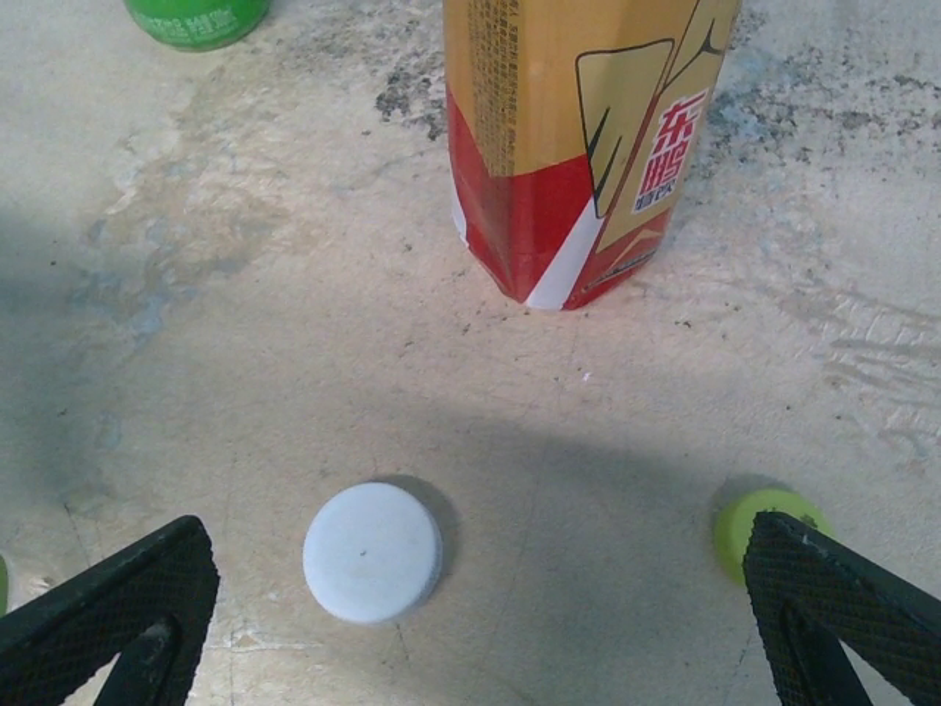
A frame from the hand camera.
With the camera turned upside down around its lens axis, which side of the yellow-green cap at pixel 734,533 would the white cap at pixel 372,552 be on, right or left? right
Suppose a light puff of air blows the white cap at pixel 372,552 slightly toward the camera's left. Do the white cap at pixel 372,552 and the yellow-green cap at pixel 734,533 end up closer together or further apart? further apart
